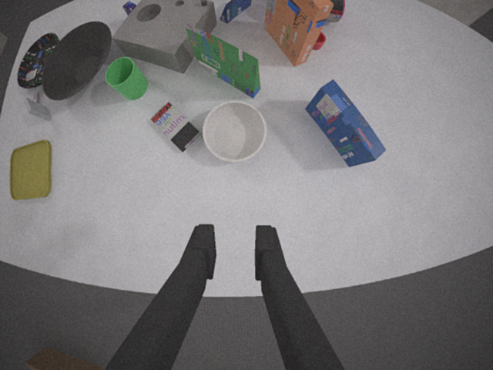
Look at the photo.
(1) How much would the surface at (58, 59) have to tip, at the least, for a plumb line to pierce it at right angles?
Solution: Approx. 44 degrees
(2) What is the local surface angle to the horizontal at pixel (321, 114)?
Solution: Approx. 90 degrees
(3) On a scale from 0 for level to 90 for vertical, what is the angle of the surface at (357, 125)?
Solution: Approx. 1 degree
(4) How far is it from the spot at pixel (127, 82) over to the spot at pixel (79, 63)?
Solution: Approx. 203 millimetres
